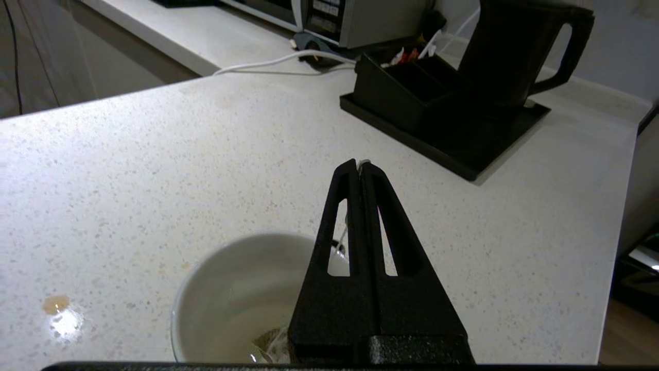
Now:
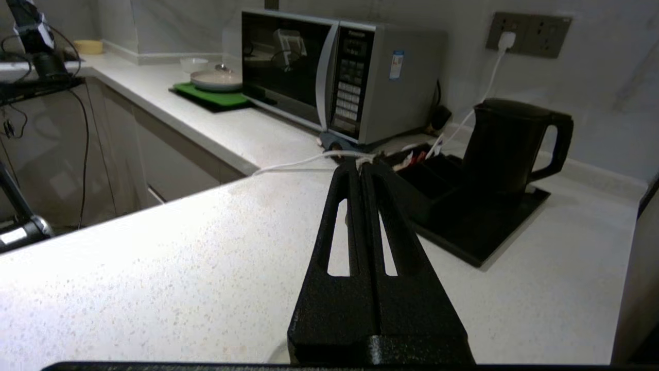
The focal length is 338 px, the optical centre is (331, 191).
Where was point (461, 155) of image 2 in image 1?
[454, 68]
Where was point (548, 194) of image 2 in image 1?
[547, 109]
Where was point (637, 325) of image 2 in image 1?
hidden
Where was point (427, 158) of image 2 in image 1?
[419, 58]
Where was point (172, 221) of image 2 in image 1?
[105, 120]
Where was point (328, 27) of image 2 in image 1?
out of view
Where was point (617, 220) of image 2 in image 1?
[617, 139]
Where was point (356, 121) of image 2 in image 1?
[336, 19]
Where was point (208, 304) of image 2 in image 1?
[144, 213]
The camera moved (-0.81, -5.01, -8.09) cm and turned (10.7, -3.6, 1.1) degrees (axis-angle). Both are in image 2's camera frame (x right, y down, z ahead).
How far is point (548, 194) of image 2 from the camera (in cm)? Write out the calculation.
Same point in image 1: (547, 109)
Lens distortion: small
Corrected for the turn = (547, 109) rotated by (-10.7, 3.6, -1.1) degrees = (570, 167)
Parallax in y = 167 - 194 = -27 px
Pixels from centre = 167 - 191 = -24 px
Depth = (focal length * move down - pixels from centre * move ahead) / parallax = (338 * (-5.01) - (-24) * (-8.09)) / (-27) = (-1693.38 - 194.16) / (-27) = -1887.54 / (-27) = 69.9 cm
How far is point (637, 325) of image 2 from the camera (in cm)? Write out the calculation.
Same point in image 1: hidden, so can't triangulate
Estimated depth ~ 85.4 cm
